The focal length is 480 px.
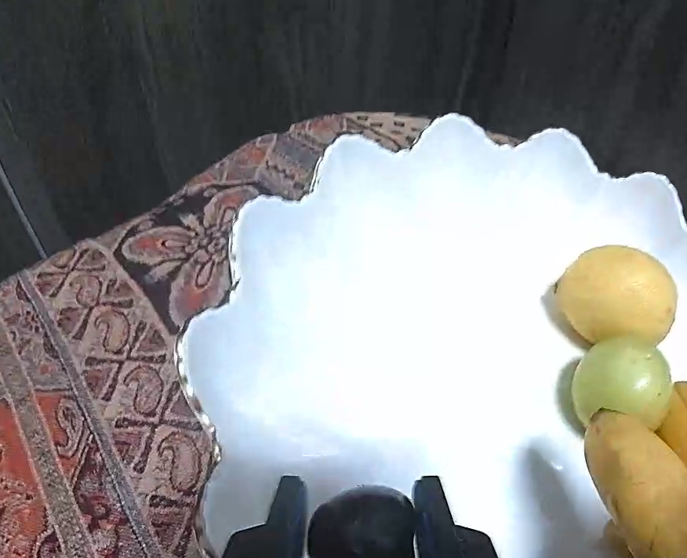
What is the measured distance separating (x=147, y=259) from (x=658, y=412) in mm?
270

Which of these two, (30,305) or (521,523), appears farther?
(30,305)

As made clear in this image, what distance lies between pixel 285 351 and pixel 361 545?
0.318ft

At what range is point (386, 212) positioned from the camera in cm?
23.0

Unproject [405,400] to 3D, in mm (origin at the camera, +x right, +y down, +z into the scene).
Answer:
(27, 52, 203)

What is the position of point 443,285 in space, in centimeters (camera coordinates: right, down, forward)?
(5.0, 0.3, 24.0)

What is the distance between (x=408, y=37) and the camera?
406 millimetres

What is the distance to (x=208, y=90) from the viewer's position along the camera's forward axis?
0.324 metres

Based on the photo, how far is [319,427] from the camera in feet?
0.583

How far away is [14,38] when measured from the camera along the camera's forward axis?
20.7 cm

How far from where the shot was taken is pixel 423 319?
229 mm

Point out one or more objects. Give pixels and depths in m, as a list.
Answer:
- yellow banana [663,502]: 0.100 m
- dark plum [361,545]: 0.093 m
- white scalloped bowl [286,227]: 0.198 m

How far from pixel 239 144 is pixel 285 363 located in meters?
0.249

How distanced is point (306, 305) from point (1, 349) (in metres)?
0.176

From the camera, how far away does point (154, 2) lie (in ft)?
0.830

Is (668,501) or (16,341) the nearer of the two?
(668,501)

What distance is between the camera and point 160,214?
0.286 meters

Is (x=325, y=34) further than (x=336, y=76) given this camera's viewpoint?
No
